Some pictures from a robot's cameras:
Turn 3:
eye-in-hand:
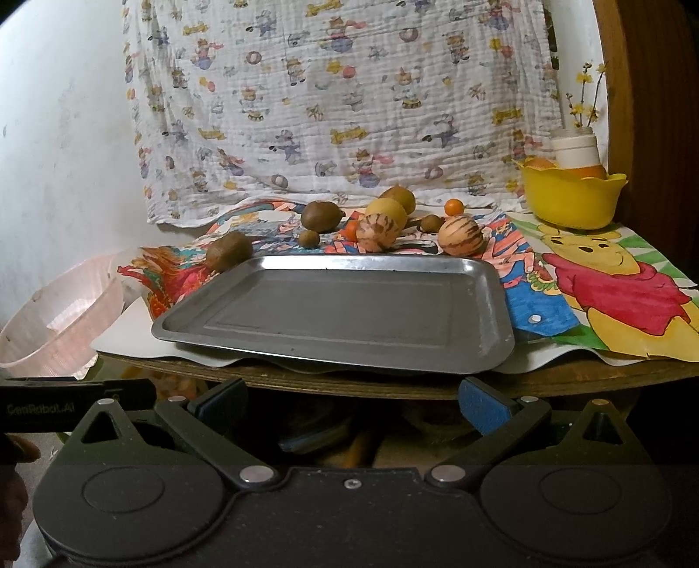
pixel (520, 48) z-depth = 419 millimetres
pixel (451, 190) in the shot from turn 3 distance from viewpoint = 600 millimetres
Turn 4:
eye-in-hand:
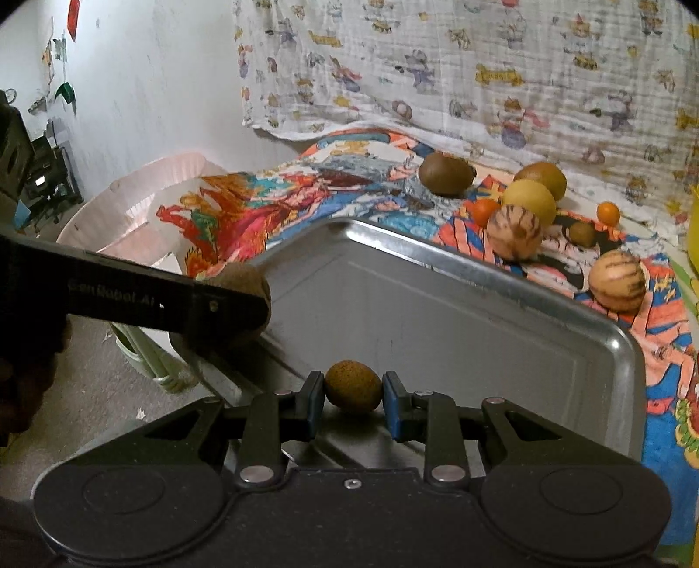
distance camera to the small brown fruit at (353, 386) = 137 millimetres
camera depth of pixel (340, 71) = 481 millimetres
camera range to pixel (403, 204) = 355 millimetres
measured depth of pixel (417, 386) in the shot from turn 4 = 184 millimetres
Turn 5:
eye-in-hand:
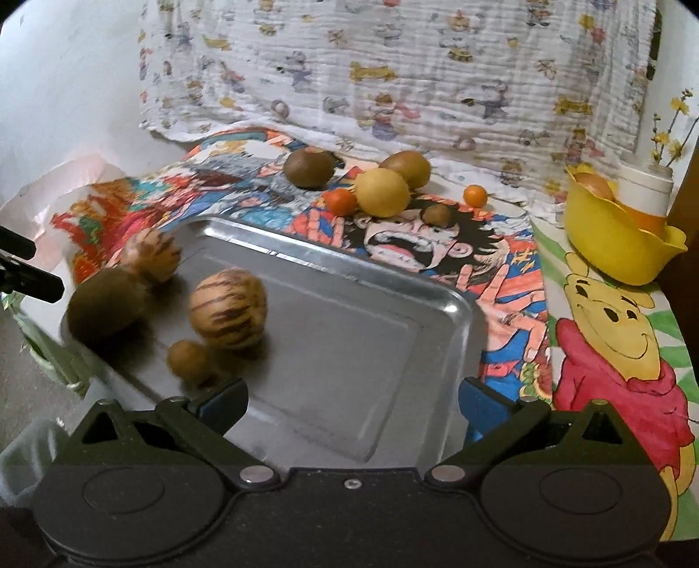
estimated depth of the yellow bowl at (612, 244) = 298 millimetres
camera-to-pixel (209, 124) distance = 541 millimetres
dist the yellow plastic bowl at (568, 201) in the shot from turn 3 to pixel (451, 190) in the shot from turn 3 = 246 millimetres
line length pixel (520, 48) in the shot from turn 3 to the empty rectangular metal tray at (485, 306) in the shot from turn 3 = 554 millimetres
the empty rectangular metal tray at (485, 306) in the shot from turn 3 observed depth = 256 millimetres
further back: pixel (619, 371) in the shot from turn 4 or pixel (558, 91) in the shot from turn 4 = Pixel (558, 91) in the shot from turn 4
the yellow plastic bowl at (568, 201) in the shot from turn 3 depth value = 408 millimetres
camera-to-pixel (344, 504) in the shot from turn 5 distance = 48 millimetres
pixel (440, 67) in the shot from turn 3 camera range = 473 millimetres
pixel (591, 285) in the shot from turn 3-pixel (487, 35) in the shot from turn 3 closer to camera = Pixel (591, 285) in the shot from turn 3
